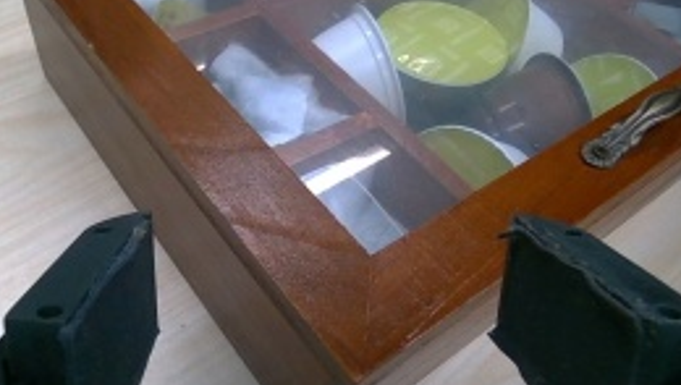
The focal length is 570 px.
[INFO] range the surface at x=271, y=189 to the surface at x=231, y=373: 6 centimeters
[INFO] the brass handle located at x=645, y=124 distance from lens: 18 centimeters
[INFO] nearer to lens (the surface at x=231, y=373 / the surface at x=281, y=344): the surface at x=281, y=344
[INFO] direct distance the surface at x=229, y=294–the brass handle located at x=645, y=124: 14 centimeters
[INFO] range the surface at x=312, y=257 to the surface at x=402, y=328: 3 centimeters
